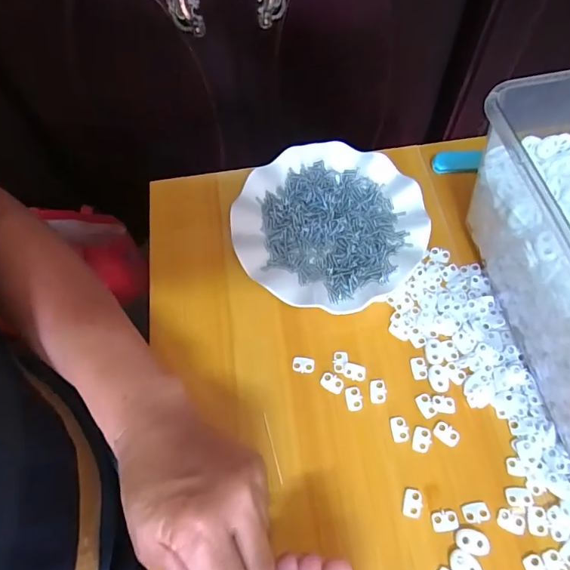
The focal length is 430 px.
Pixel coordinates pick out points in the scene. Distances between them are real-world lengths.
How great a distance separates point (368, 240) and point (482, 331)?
5.07 inches

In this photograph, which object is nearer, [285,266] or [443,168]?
[285,266]

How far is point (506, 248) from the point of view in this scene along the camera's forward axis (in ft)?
1.16

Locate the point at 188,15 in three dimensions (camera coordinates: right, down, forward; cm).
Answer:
(-12.9, -35.9, 57.8)

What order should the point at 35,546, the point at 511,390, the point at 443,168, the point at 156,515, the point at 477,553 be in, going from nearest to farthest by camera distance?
the point at 156,515 → the point at 35,546 → the point at 477,553 → the point at 511,390 → the point at 443,168

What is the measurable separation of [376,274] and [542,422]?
6.92 inches

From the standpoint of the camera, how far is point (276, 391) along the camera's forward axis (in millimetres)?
363

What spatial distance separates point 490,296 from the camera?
1.268 feet

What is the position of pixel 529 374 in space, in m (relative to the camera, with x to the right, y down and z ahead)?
(0.200, 0.073, 0.351)

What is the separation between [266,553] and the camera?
23.9 cm

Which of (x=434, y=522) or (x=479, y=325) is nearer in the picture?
(x=434, y=522)

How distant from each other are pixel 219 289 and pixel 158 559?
0.736 feet

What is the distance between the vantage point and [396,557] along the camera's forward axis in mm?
306

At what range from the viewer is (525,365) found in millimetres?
357

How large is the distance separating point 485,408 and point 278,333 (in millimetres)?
181

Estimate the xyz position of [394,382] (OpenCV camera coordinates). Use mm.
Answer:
(92, 82, 362)

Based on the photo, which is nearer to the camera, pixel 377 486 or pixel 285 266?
pixel 377 486

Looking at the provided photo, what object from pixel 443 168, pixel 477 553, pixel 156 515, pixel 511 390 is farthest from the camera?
pixel 443 168

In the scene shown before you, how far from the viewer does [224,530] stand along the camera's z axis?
0.721ft

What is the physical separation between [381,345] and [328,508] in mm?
139

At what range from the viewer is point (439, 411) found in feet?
1.14

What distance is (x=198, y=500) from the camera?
222 mm

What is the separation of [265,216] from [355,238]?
0.298 ft
